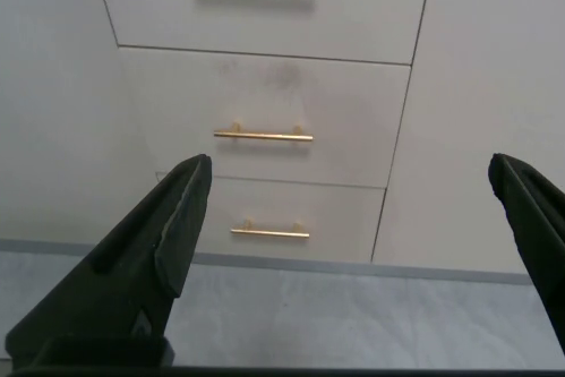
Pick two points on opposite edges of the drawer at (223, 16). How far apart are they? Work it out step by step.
Real span ≈ 39.4 cm
Opposite edges: (111, 16), (420, 16)
Apparent span = 420 - 111 = 309 px
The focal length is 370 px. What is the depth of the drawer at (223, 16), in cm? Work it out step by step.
Depth = focal length · real span / apparent span = 370 · 39.4 / 309 = 47.2 cm
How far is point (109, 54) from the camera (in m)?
0.508
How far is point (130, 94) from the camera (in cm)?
54.7
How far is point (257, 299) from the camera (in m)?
0.745
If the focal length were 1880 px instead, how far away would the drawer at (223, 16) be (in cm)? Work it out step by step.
Depth = focal length · real span / apparent span = 1880 · 39.4 / 309 = 239.7 cm
